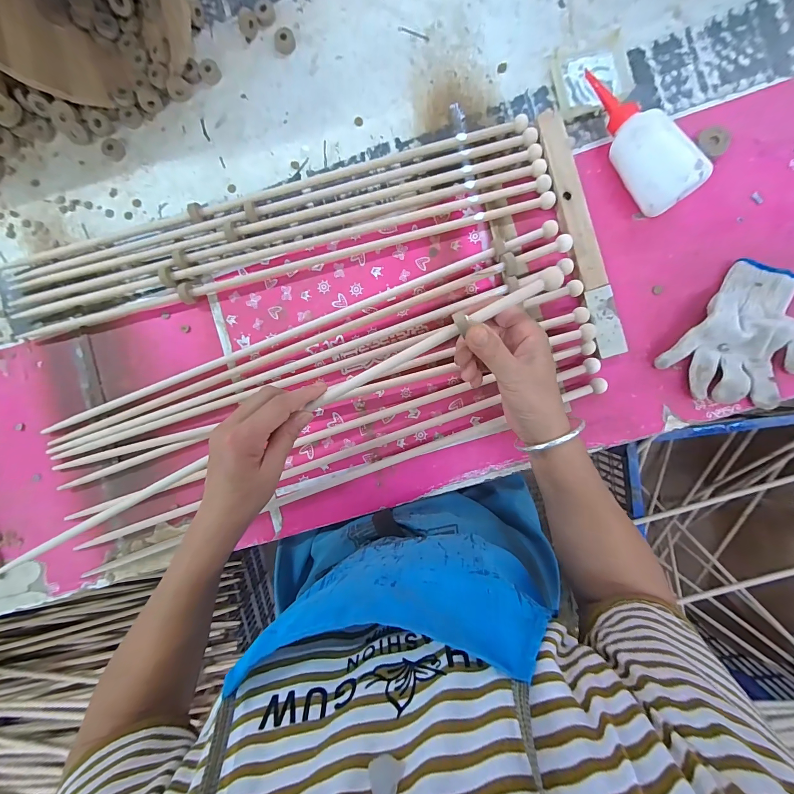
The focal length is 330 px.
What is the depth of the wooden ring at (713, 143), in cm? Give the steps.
Opposite edges: (701, 130), (724, 154)
True size ≈ 3.8 cm
Size in the image = √((724 − 701)² + (154 − 130)²) = 33 px
Distance = focal length × true size / size in the image = 330 × 3.8 / 33 = 38.0 cm
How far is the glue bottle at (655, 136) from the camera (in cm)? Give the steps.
Opposite edges: (587, 69), (682, 200)
True size ≈ 18.0 cm
Size in the image = √((682 − 587)² + (200 − 69)²) = 162 px
Distance = focal length × true size / size in the image = 330 × 18.0 / 162 = 36.7 cm
